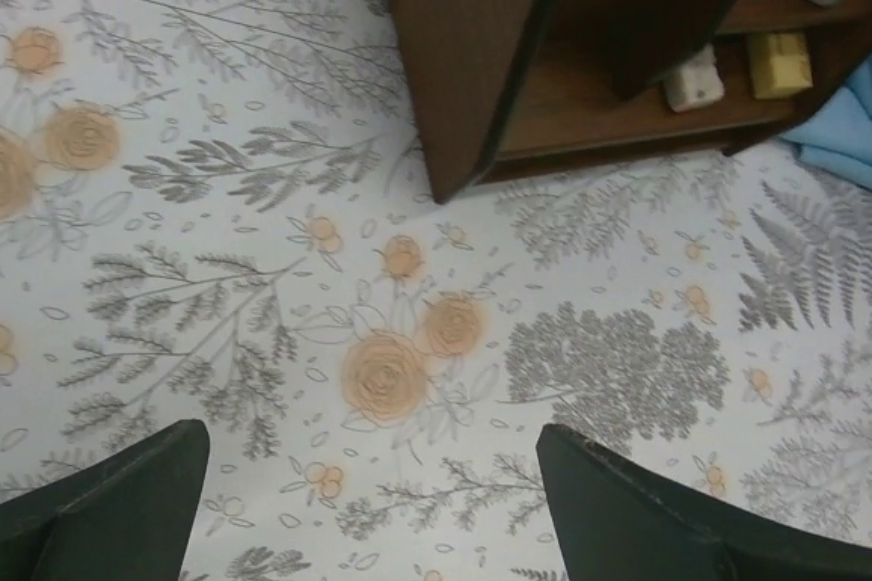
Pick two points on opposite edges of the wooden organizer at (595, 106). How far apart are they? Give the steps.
Real size: about 19.4 cm
Edges: (414, 99), (825, 99)
Apparent size = 825 - 414 = 411 px
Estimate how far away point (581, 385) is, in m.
0.292
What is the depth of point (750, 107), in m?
0.275
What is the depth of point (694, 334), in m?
0.312
